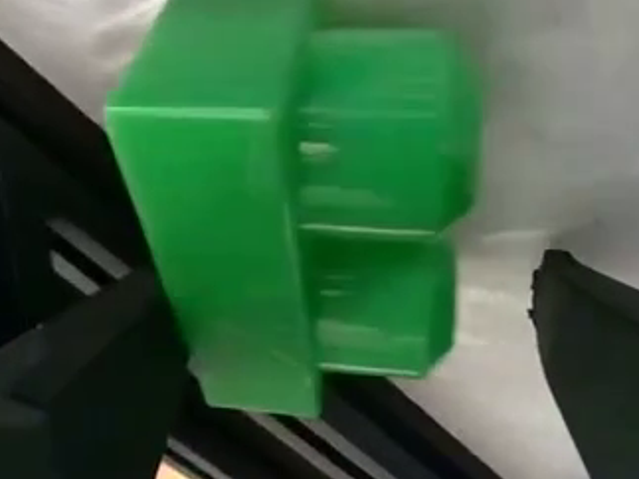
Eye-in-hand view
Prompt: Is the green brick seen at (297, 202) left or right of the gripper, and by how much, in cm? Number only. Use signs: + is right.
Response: -0.8

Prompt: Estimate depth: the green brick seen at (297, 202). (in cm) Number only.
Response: 7.6

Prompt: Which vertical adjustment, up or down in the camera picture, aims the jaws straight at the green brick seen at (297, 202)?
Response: up

